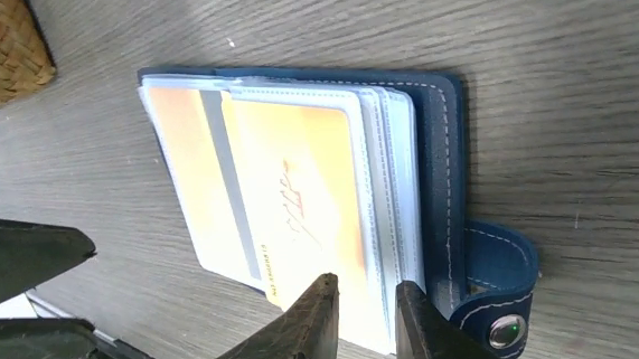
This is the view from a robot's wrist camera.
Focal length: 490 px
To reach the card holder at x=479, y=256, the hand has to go right.
